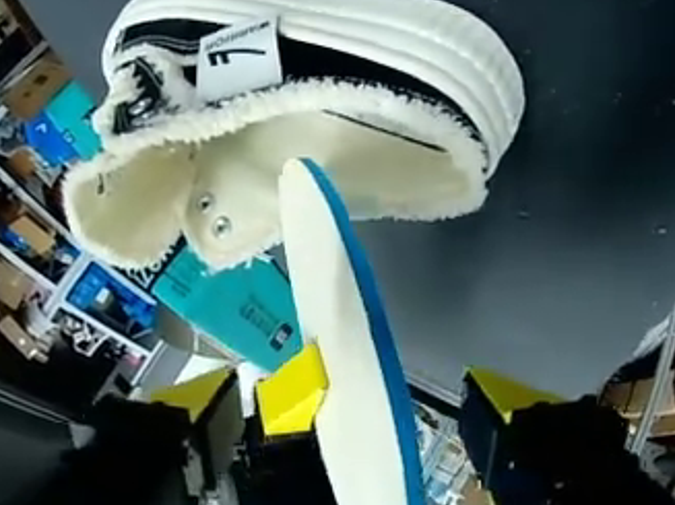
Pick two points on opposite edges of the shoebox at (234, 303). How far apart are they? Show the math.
True size ≈ 13.4 cm
Edges: (211, 336), (265, 260)
Size in the image = √((265 - 211)² + (336 - 260)²) = 93 px
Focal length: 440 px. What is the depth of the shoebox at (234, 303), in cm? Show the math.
Depth = focal length · true size / size in the image = 440 · 13.4 / 93 = 63.4 cm
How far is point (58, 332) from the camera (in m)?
3.025
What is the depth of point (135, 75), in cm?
19.9
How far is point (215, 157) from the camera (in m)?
0.219
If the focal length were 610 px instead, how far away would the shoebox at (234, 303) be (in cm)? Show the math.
Depth = focal length · true size / size in the image = 610 · 13.4 / 93 = 87.9 cm
